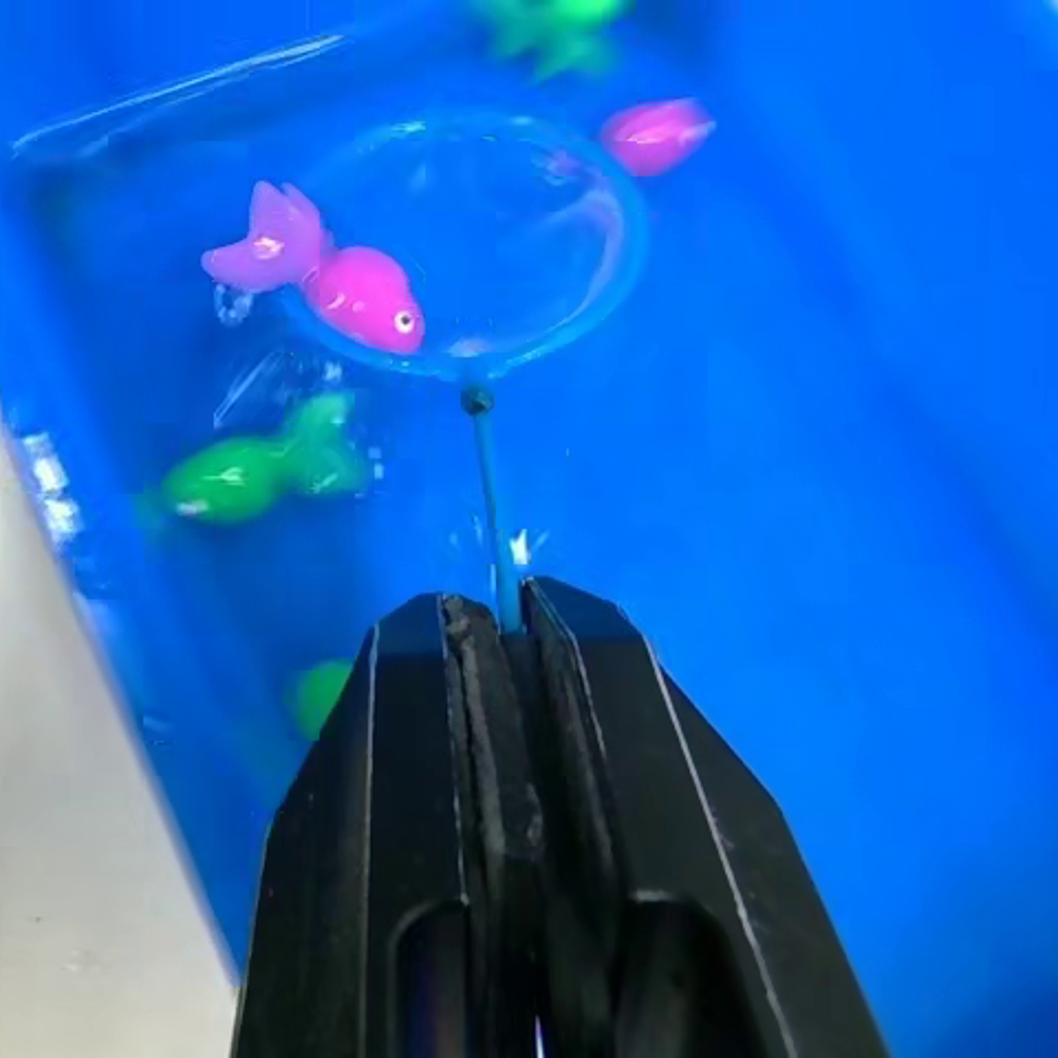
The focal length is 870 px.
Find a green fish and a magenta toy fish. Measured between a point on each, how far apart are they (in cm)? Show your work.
Green fish: at (236, 479), depth ≈ 17.6 cm
Magenta toy fish: at (649, 137), depth ≈ 18.8 cm
Gap in the image plane ≈ 11.6 cm
Depth gap = 18.8 - 17.6 = 1.2 cm
Straight-line distance = √(gap in the image plane² + depth gap²) = √(11.6² + 1.2²) = 11.7 cm
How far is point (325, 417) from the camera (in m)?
0.177
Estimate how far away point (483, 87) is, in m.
0.195
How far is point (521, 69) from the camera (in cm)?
19.7
